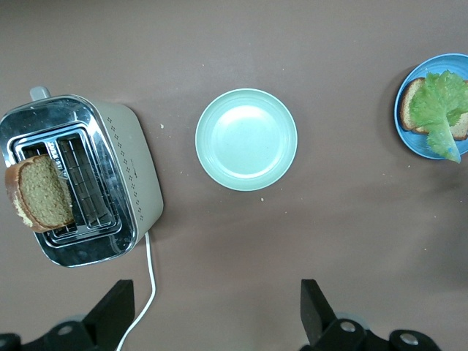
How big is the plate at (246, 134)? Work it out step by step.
True size ≈ 19.7 cm
Opposite edges: (246, 88), (246, 190)
Apparent size = 190 - 88 = 102 px
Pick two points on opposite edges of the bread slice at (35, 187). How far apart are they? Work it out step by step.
True size ≈ 10.1 cm
Opposite edges: (24, 160), (53, 228)
Apparent size = √((53 - 24)² + (228 - 160)²) = 74 px
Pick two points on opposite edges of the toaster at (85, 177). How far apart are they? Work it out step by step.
True size ≈ 24.4 cm
Opposite edges: (53, 96), (117, 256)
Apparent size = √((117 - 53)² + (256 - 96)²) = 172 px
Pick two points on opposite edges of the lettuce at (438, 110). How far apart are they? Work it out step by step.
True size ≈ 13.9 cm
Opposite edges: (432, 150), (444, 72)
Apparent size = √((444 - 432)² + (150 - 72)²) = 79 px
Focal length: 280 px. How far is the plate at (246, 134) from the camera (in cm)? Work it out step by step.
Distance = focal length · true size / apparent size = 280 · 19.7 / 102 = 54.1 cm
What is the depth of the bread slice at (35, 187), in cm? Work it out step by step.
Distance = focal length · true size / apparent size = 280 · 10.1 / 74 = 38.2 cm
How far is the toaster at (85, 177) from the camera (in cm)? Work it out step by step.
Distance = focal length · true size / apparent size = 280 · 24.4 / 172 = 39.7 cm
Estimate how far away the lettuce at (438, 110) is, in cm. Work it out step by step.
Distance = focal length · true size / apparent size = 280 · 13.9 / 79 = 49.3 cm
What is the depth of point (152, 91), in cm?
55.6
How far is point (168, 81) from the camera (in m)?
0.552
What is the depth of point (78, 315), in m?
0.641
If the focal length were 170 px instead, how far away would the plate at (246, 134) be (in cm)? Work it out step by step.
Distance = focal length · true size / apparent size = 170 · 19.7 / 102 = 32.8 cm
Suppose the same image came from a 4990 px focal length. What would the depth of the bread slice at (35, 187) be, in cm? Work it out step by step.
Distance = focal length · true size / apparent size = 4990 · 10.1 / 74 = 681.1 cm
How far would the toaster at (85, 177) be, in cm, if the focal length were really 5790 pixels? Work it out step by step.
Distance = focal length · true size / apparent size = 5790 · 24.4 / 172 = 821.4 cm
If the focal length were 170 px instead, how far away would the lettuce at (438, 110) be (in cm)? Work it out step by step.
Distance = focal length · true size / apparent size = 170 · 13.9 / 79 = 29.9 cm
